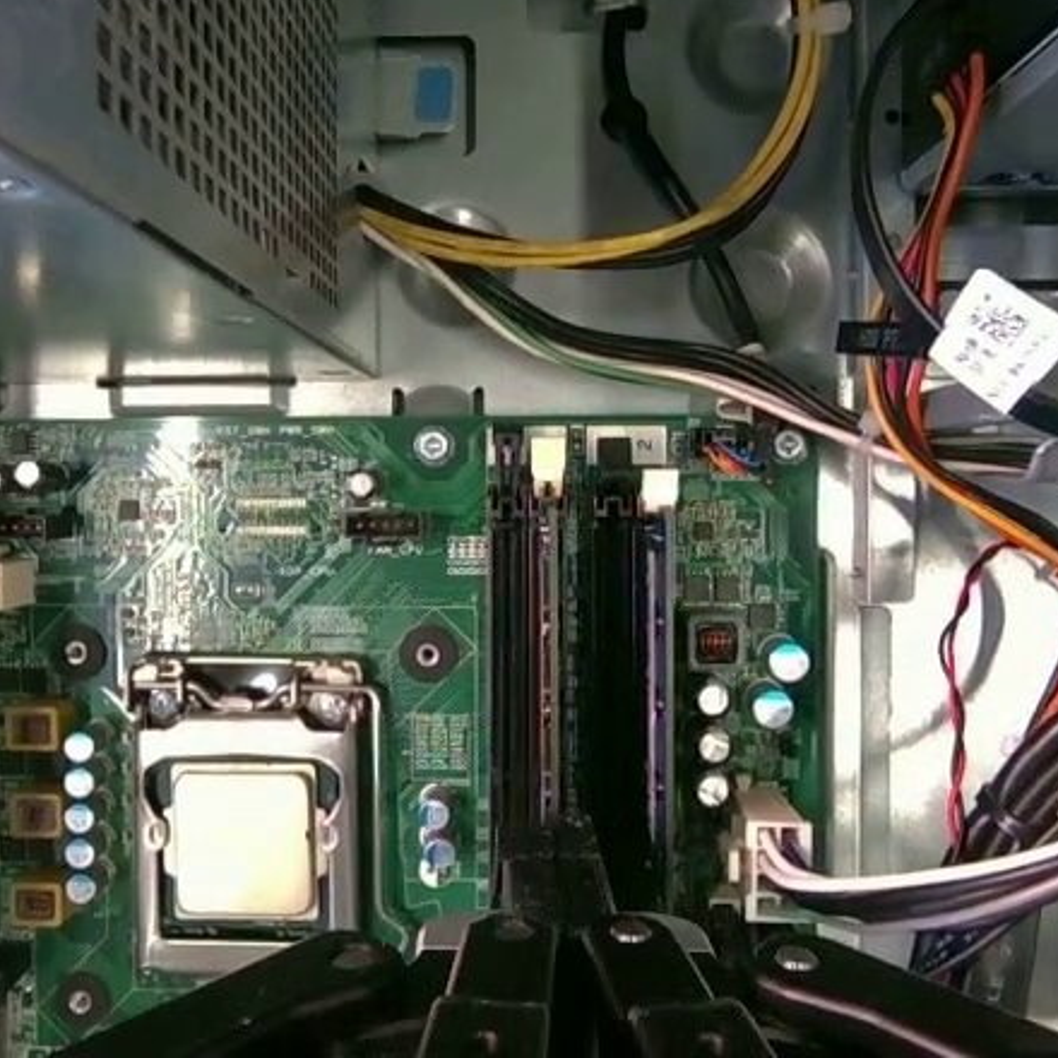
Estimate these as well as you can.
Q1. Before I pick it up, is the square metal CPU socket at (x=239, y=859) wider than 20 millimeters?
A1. yes

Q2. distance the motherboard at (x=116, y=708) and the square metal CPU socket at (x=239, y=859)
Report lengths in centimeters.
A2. 4.1 centimeters

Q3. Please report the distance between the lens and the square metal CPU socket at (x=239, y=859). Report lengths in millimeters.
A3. 193 millimeters

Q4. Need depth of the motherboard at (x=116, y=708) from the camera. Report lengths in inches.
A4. 7.9 inches

